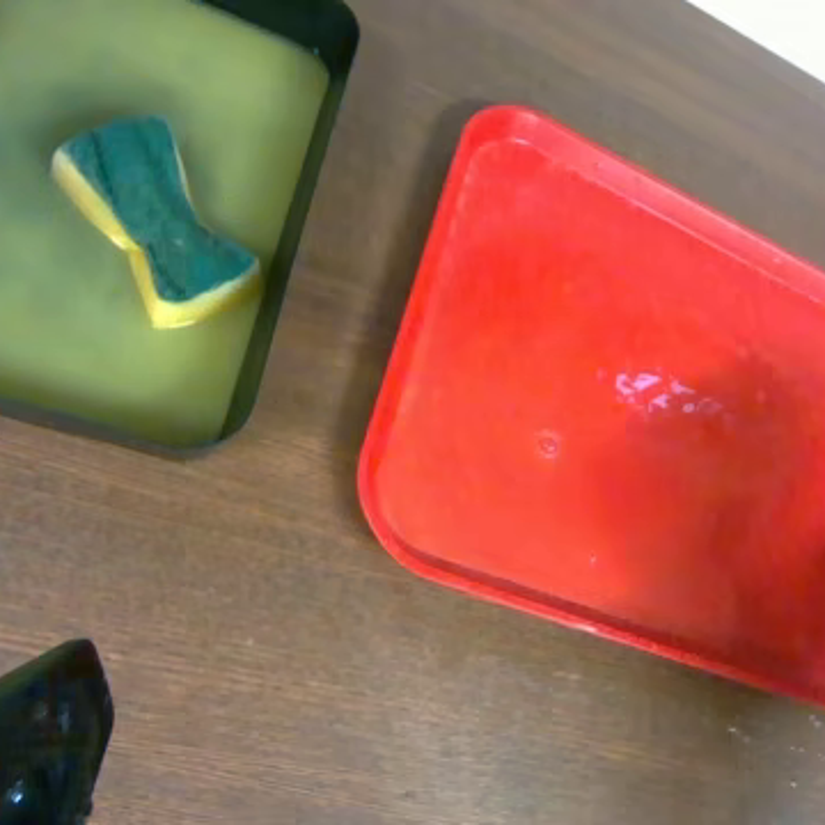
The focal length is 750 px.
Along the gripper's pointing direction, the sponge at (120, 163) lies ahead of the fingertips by 27.2 cm.
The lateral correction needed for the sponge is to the left.
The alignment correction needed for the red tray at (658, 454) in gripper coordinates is 10.3 cm right and 14.0 cm down.
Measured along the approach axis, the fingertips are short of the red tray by 30.9 cm.
